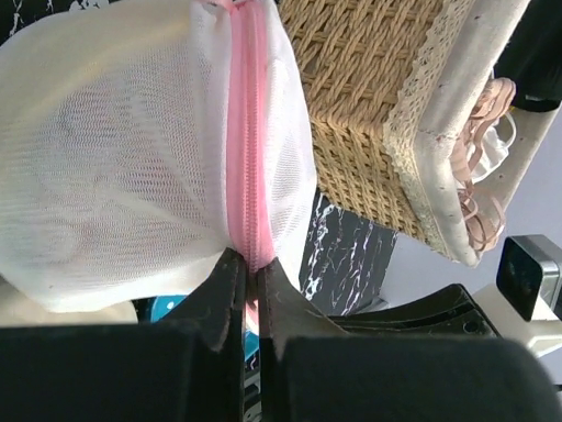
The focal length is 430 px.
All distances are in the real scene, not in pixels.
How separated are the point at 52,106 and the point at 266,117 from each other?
0.254 ft

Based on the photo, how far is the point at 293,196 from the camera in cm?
14.9

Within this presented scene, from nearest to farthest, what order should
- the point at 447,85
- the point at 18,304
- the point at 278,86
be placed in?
the point at 278,86 → the point at 18,304 → the point at 447,85

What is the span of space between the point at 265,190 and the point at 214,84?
3.7cm

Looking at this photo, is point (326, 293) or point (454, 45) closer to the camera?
point (454, 45)

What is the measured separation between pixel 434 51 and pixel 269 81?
17.0 cm

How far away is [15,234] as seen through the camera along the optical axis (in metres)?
0.159

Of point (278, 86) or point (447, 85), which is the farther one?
point (447, 85)

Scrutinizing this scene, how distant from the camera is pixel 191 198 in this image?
13.5 centimetres

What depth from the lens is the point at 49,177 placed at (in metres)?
0.148

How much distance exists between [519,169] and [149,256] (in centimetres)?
42.5

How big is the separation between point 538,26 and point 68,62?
36.1cm

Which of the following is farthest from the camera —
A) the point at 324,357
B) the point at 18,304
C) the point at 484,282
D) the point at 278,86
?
the point at 484,282

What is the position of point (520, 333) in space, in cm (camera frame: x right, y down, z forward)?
(14.2, 7.2, 26.1)

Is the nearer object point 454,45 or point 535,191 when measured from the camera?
point 454,45

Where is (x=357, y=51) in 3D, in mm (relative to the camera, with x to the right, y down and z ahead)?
(52, -110, 293)

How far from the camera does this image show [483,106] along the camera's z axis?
32.7 centimetres

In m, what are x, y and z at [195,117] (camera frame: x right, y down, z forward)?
(-0.027, -0.029, 0.132)

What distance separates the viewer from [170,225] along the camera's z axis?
0.466ft

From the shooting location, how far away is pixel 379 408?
32mm

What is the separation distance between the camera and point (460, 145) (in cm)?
41.1

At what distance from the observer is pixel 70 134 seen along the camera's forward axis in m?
0.144

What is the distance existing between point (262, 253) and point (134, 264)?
52 millimetres
